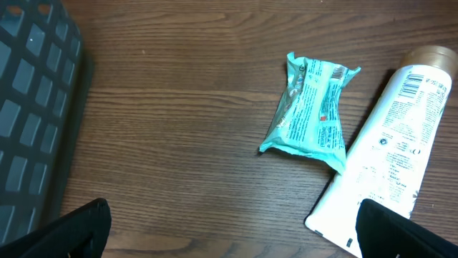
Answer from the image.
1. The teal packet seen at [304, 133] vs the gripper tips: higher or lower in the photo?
higher
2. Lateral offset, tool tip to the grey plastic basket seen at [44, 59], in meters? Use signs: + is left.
0.16
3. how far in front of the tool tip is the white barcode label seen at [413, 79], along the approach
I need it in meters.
0.14
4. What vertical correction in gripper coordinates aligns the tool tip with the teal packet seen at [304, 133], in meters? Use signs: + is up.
-0.03
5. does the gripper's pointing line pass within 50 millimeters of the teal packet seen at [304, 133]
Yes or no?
no
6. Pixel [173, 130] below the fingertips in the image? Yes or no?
no
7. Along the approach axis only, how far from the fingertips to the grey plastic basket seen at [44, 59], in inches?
5
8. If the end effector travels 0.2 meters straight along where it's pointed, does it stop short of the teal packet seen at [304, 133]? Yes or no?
no
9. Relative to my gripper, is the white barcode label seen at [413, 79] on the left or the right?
right
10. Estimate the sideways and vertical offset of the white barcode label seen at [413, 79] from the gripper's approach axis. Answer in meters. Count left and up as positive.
[-0.17, 0.02]
